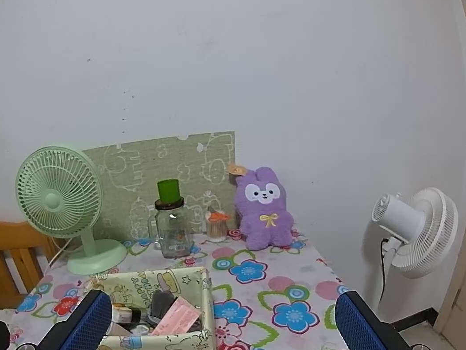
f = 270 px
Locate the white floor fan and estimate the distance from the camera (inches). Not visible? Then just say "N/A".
[417, 231], 25.8 inches
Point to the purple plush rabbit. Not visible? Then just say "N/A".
[265, 210]
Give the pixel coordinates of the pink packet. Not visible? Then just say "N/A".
[177, 318]
